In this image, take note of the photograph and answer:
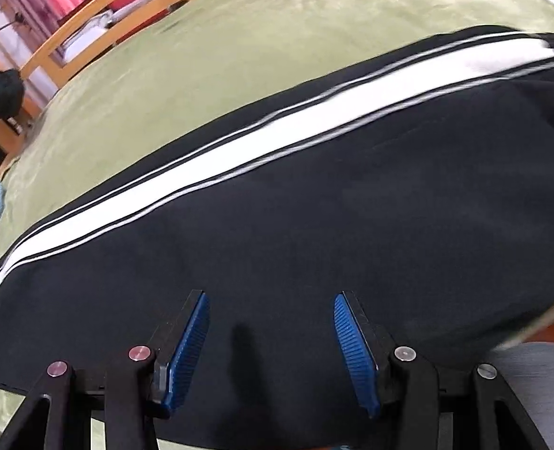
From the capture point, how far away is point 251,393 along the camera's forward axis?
143mm

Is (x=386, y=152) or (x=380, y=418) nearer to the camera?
(x=380, y=418)

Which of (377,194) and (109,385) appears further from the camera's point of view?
(377,194)

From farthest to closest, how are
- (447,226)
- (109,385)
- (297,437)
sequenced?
(447,226)
(297,437)
(109,385)

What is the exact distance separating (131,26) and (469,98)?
1179 mm

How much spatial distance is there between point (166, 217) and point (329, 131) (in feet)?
0.47

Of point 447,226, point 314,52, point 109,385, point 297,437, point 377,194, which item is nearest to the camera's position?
point 109,385

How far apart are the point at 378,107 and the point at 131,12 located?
1983 mm

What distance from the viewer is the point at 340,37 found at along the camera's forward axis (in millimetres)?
352

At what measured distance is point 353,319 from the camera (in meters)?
0.10

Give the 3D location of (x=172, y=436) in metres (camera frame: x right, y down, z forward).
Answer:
(-0.061, 0.126, 0.132)

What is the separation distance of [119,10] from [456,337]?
2.23 meters

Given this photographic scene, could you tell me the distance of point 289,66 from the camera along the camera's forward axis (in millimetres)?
344

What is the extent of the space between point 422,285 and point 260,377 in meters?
0.10

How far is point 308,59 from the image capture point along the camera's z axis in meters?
0.34

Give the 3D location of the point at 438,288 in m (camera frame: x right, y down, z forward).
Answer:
(0.083, 0.033, 0.131)

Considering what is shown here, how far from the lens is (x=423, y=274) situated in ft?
0.45

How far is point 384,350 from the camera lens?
0.08 meters

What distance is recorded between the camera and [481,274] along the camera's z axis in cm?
12.4

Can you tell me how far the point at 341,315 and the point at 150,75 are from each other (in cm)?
63.0

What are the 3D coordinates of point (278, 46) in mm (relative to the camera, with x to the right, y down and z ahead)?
(3, -278, 393)

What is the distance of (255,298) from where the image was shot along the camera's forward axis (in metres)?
0.17

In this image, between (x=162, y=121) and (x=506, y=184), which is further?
(x=162, y=121)
